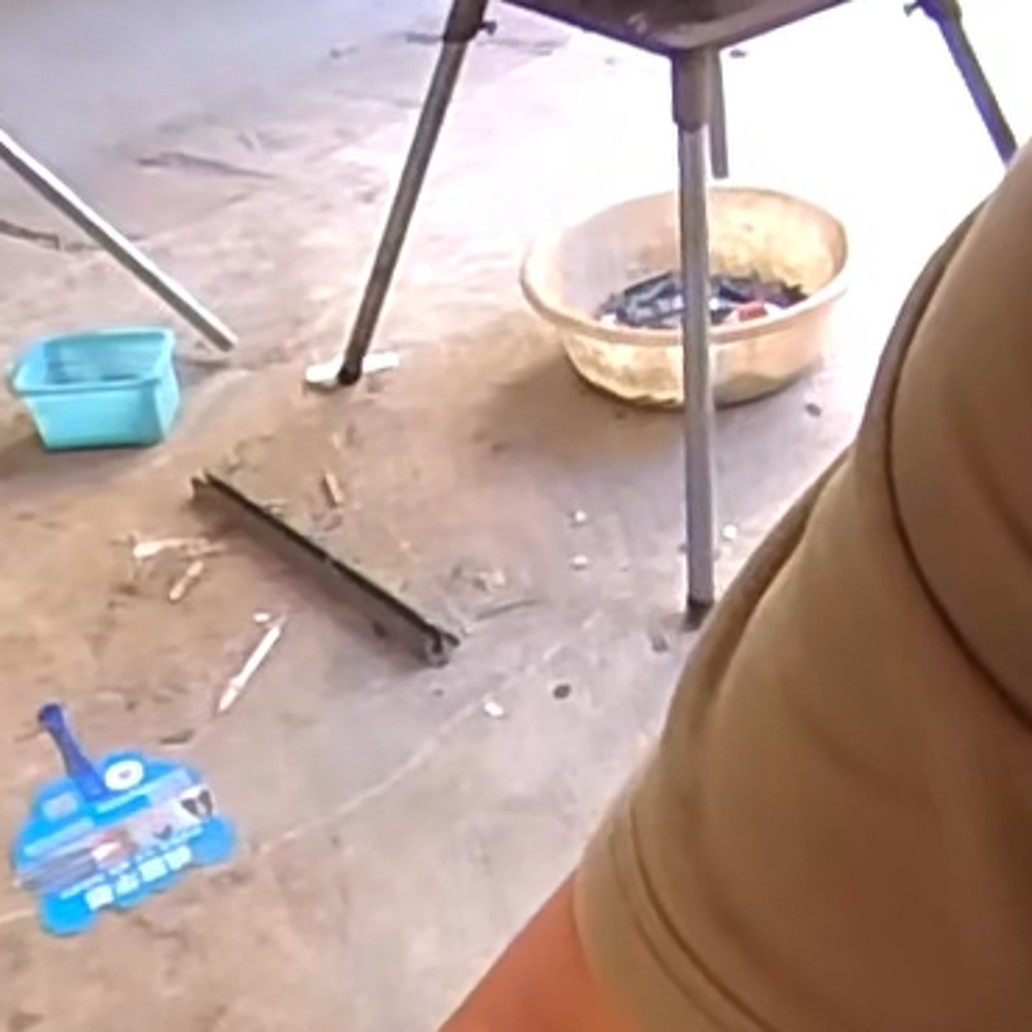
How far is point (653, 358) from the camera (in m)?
1.722
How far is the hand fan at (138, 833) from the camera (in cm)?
132.3
